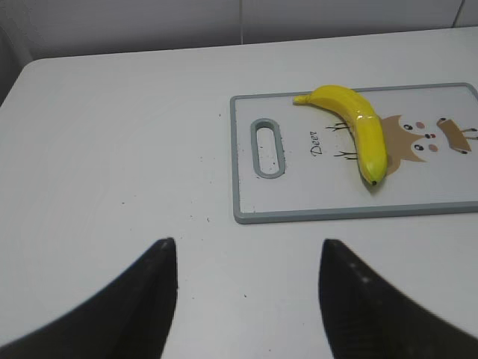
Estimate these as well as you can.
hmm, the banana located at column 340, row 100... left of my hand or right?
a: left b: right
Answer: b
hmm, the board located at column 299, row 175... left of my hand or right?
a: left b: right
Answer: b
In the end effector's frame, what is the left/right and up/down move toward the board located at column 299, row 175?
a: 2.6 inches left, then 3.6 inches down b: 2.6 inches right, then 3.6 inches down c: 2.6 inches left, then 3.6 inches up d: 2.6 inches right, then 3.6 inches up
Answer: b
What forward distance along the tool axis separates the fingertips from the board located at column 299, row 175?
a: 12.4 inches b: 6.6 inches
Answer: a
